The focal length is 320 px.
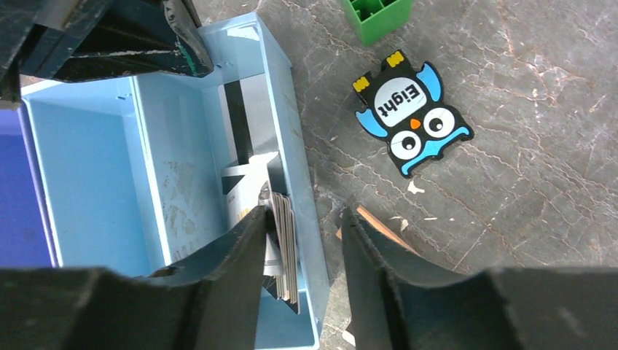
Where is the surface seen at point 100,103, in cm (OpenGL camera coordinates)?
(-14.2, 5.0, -21.5)

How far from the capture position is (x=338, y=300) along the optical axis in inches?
8.80

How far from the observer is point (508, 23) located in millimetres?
192

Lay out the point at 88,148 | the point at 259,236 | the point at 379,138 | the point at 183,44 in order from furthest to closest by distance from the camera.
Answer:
the point at 88,148 > the point at 379,138 > the point at 183,44 > the point at 259,236

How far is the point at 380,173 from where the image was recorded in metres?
0.213

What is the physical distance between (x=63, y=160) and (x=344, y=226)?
0.185m

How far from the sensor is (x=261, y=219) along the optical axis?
4.92 inches

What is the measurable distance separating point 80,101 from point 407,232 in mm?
232

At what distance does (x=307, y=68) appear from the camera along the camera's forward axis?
0.220m

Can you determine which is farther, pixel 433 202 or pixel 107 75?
pixel 433 202

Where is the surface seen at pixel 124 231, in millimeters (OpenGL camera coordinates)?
(-135, -41, -231)

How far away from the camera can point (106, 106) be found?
223 mm

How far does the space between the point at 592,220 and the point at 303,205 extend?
0.571ft

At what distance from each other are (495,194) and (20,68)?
244mm

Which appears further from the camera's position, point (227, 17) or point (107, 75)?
point (227, 17)

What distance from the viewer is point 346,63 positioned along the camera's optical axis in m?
0.214

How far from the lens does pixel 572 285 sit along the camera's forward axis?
33mm
